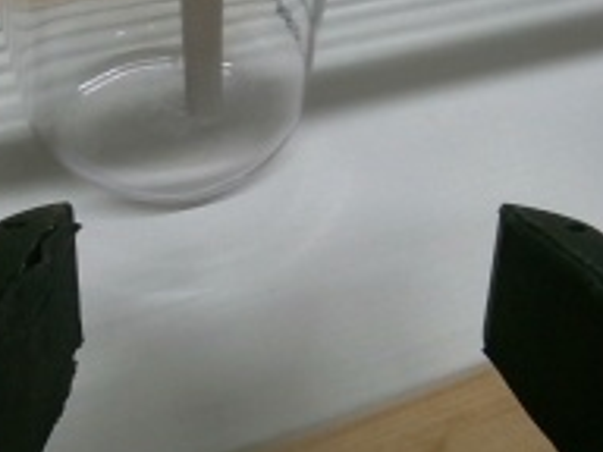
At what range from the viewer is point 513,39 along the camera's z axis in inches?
8.84

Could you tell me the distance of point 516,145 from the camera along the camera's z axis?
198mm

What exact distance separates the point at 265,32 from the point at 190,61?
0.02 meters

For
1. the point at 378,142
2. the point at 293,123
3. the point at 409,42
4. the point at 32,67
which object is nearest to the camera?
the point at 32,67

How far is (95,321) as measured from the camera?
148 mm

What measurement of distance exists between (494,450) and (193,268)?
0.08 m

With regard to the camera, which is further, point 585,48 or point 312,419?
point 585,48

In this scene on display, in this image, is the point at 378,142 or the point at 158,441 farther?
the point at 378,142

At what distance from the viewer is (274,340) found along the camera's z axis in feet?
0.50

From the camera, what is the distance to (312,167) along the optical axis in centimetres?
18.2

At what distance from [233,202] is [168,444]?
0.204ft

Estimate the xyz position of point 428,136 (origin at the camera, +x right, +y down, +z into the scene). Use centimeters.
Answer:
(3.4, -2.5, 19.5)

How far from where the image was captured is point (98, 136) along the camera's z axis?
0.14m

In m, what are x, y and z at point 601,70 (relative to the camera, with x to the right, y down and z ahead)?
(0.091, -0.048, 0.222)

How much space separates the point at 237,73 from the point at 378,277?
0.201 feet

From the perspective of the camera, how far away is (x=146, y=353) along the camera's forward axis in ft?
0.48

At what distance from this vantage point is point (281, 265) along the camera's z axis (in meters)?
0.16

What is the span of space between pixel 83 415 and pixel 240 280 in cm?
4.6

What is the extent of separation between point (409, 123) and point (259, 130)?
57mm

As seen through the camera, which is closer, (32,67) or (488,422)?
(32,67)

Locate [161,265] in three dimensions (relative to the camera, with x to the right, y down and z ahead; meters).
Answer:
(-0.033, 0.009, 0.158)

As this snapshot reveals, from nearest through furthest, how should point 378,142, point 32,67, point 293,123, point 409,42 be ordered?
1. point 32,67
2. point 293,123
3. point 378,142
4. point 409,42

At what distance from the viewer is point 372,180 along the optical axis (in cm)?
18.3
